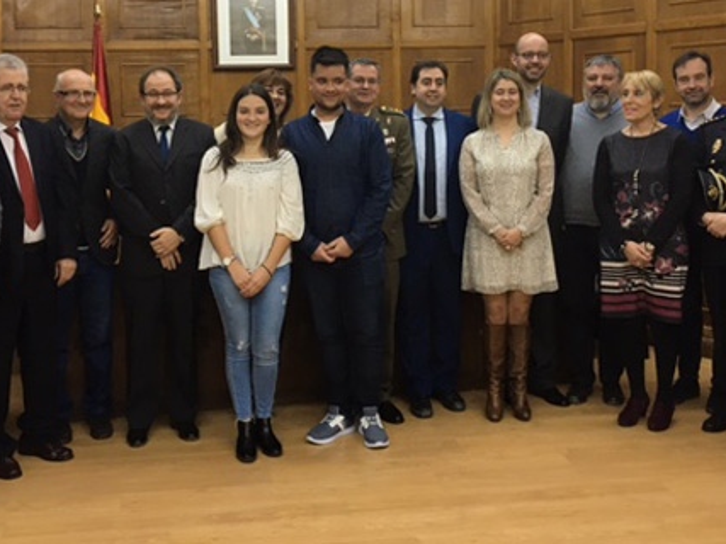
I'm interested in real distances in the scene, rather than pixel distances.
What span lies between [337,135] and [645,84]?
120 cm

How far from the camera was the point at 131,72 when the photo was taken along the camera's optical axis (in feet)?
24.6

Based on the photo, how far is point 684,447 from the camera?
4214 millimetres

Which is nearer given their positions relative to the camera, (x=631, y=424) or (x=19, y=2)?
(x=631, y=424)

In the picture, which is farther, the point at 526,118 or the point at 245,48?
the point at 245,48

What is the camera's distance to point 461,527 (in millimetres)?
3379

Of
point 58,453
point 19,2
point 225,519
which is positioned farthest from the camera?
point 19,2

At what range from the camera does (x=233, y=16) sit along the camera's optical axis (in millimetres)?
7561

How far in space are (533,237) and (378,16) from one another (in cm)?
369

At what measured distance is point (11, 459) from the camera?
3.93m

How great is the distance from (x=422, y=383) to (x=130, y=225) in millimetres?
1415

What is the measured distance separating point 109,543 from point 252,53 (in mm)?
4915

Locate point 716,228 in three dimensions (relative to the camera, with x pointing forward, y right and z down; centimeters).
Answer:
(420, 132, -16)

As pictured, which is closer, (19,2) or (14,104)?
(14,104)

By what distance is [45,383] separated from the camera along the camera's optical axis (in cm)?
405

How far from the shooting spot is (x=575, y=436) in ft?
14.3

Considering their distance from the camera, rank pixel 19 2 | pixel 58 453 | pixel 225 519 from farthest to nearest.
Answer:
pixel 19 2, pixel 58 453, pixel 225 519

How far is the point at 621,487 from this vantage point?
375cm

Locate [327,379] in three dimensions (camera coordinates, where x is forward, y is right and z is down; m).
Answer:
(4.52, -0.15, 0.44)

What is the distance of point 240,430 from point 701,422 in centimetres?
188

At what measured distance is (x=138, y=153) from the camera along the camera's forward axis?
13.4 feet

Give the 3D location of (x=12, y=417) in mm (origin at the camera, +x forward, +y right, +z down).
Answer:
(4660, -1486, 617)

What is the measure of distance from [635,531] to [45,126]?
2437mm
